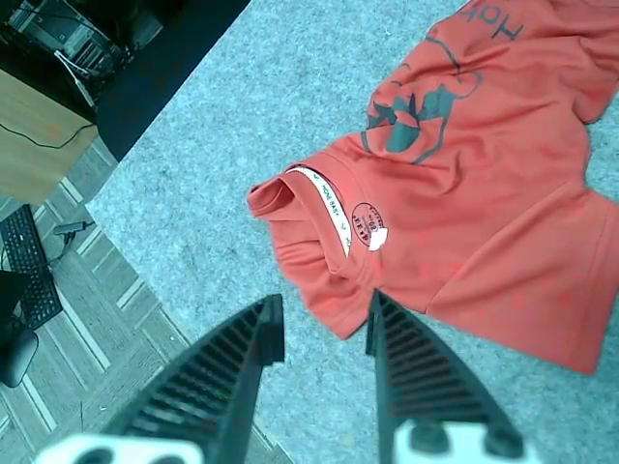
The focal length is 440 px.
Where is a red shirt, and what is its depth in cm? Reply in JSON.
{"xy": [484, 193], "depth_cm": 29.7}
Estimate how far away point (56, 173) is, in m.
1.36
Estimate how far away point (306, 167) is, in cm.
33.1
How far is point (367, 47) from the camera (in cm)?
36.1
